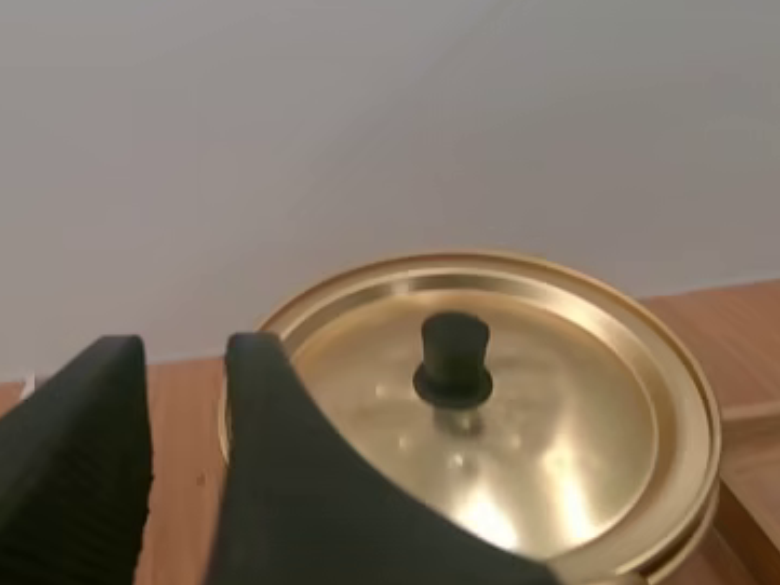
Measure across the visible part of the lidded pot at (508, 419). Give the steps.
Real span ≈ 16.6 cm
Opposite edges: (348, 271), (707, 529)
Span in the image = √((707 − 348)² + (529 − 271)²) = 442 px
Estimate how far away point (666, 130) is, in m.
0.483
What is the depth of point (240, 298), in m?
0.507
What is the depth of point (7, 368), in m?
0.515
